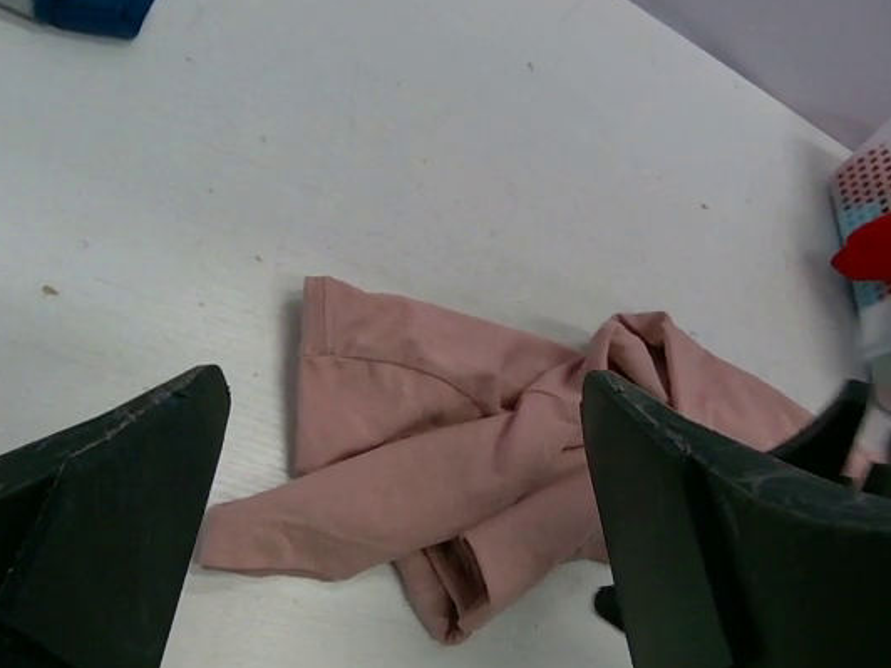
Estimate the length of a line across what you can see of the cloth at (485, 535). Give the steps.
Real span ~ 18.3 cm
Opposite edges: (452, 641), (548, 341)
Apparent span = sqrt((548 - 452)**2 + (641 - 341)**2) = 315 px
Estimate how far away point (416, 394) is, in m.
0.36
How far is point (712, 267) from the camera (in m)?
0.57
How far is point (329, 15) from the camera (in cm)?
46.5
